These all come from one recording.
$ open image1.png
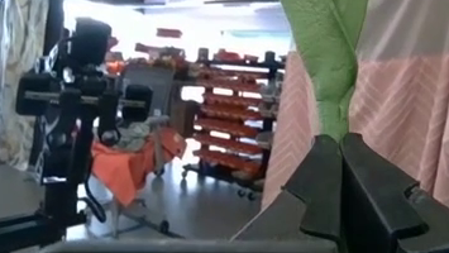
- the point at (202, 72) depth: 3.80 m
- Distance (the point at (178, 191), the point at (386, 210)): 3.74 m
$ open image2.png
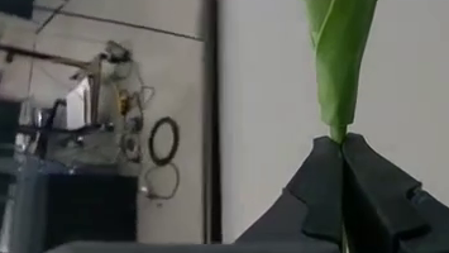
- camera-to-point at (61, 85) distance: 3.42 m
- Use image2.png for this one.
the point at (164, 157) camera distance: 2.38 m
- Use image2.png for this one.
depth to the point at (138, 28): 2.89 m
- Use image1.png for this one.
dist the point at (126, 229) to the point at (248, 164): 1.14 m
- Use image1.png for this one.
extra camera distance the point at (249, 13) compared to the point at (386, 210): 4.90 m
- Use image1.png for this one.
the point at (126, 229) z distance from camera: 2.94 m
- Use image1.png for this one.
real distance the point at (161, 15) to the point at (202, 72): 1.90 m
